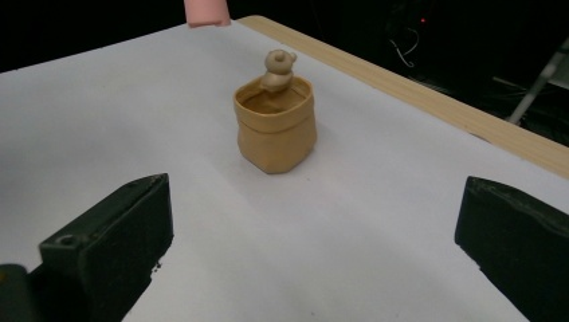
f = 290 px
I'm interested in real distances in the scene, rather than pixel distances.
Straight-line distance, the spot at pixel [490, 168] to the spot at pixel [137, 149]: 389 mm.
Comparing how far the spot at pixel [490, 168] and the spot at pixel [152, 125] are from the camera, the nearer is the spot at pixel [490, 168].
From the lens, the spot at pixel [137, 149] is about 328 mm away.
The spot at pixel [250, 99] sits 291 mm from the camera.
